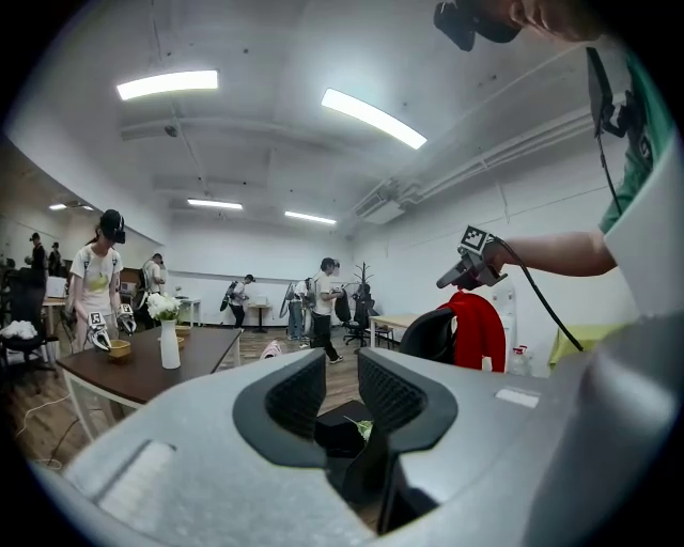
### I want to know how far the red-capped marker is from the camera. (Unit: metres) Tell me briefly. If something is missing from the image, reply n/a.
n/a

